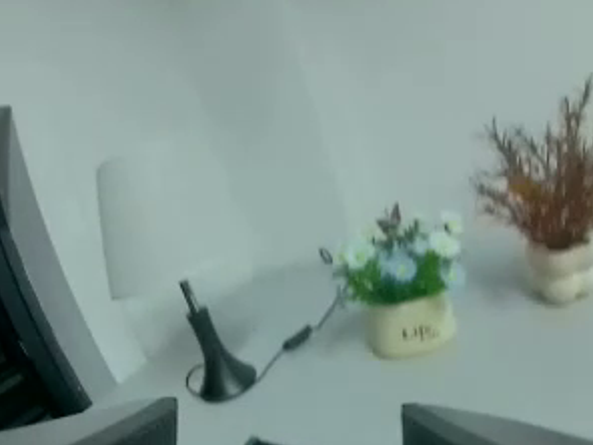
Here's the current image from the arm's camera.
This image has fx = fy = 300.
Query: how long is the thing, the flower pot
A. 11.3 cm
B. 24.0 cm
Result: A
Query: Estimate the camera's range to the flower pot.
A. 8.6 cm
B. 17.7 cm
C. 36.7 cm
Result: C
